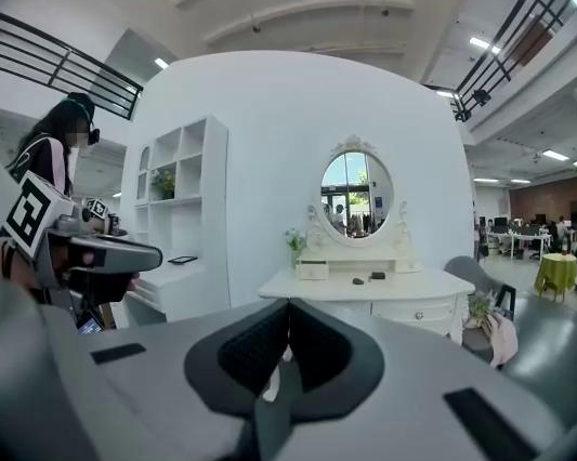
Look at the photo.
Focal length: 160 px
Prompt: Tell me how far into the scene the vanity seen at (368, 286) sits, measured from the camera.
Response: 27.4in.

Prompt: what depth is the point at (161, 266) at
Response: 40.0in.

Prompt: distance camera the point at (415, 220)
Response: 34.8in.

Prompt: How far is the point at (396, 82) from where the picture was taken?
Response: 33.4in.

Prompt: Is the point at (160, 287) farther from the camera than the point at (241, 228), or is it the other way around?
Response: The point at (241, 228).

